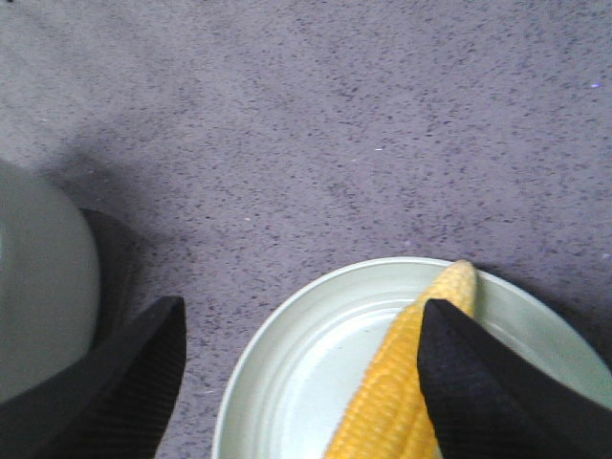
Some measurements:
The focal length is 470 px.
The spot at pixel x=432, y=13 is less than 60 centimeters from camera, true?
Yes

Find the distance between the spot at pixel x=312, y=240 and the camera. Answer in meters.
0.310

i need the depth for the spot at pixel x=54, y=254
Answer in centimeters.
29.5

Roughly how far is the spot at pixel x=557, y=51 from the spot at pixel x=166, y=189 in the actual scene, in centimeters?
29.3

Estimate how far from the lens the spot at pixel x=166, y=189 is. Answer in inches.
14.9

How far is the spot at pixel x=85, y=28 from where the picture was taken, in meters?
0.521

